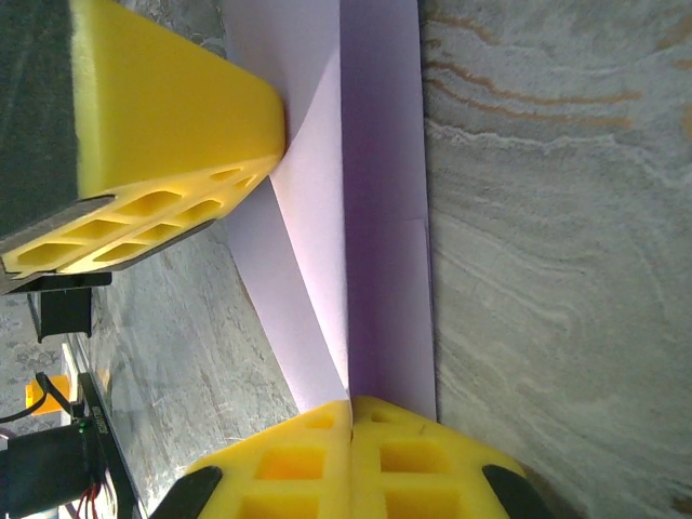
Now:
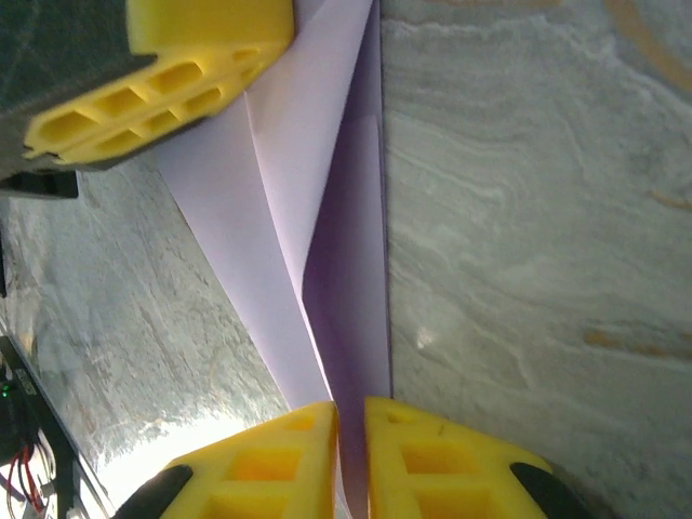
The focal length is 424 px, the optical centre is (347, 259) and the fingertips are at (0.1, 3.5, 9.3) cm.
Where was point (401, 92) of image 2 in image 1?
[457, 198]
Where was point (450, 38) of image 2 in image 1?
[509, 149]
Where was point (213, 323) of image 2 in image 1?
[266, 399]
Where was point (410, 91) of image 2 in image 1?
[466, 198]
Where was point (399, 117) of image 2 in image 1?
[455, 223]
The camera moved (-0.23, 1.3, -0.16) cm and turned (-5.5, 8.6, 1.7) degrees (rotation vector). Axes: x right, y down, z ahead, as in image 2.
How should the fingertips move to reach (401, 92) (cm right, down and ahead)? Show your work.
In image 1: (457, 198)
Lens distortion: small
Without the rotation = (457, 198) rotated by (5.5, -8.6, -1.7) degrees = (390, 156)
Parallax in y = 156 - 92 = 64 px
Pixels from centre = 156 - 259 = -103 px
Depth = (focal length * move down - pixels from centre * move ahead) / parallax = (424 * 1.3 - (-103) * (-0.16)) / 64 = (551.2 - 16.48) / 64 = 534.72 / 64 = 8.4 cm
Right of the camera = (x - centre x) * depth / focal length = (401 - 347) * 8.4 / 424 = 1.1 cm
Down from the camera = (y - centre y) * depth / focal length = (92 - 259) * 8.4 / 424 = -3.3 cm
From the fingertips = (right, down, depth) - fingertips = (1.1, -3.3, 8.4) - (0.1, 3.5, 9.3) = (1.0, -6.8, -0.9) cm
Between the fingers? no
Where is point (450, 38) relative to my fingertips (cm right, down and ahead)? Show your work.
In image 1: (509, 149)
Lens distortion: small
Without the rotation = (509, 149) rotated by (5.5, -8.6, -1.7) degrees = (439, 106)
Parallax in y = 106 - 38 = 68 px
Pixels from centre = 106 - 259 = -153 px
Depth = (focal length * move down - pixels from centre * move ahead) / parallax = (424 * 1.3 - (-153) * (-0.16)) / 68 = (551.2 - 24.48) / 68 = 526.72 / 68 = 7.7 cm
Right of the camera = (x - centre x) * depth / focal length = (450 - 347) * 7.7 / 424 = 1.9 cm
Down from the camera = (y - centre y) * depth / focal length = (38 - 259) * 7.7 / 424 = -4.0 cm
From the fingertips = (right, down, depth) - fingertips = (1.9, -4.0, 7.7) - (0.1, 3.5, 9.3) = (1.8, -7.5, -1.6) cm
Between the fingers? no
